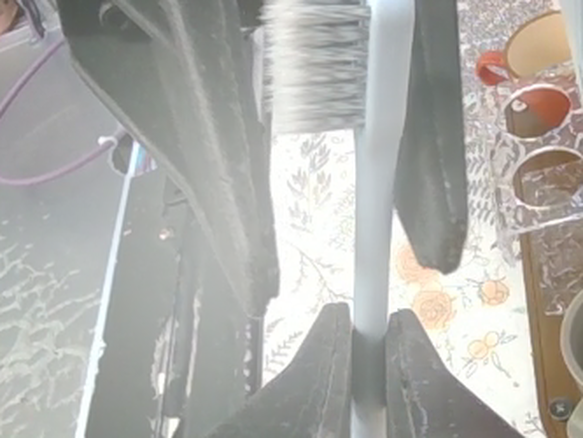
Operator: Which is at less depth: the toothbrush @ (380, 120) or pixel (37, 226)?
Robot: the toothbrush @ (380, 120)
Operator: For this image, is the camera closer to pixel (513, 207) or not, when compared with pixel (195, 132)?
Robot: no
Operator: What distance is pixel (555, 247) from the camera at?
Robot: roughly 41.2 centimeters
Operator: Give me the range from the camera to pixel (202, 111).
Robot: roughly 10.1 centimeters
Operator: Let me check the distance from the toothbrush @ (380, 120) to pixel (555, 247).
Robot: roughly 34.2 centimeters
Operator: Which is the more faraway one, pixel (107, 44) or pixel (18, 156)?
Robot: pixel (18, 156)
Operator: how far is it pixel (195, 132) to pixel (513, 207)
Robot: roughly 26.3 centimeters
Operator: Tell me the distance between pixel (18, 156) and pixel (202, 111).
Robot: roughly 72.0 centimeters
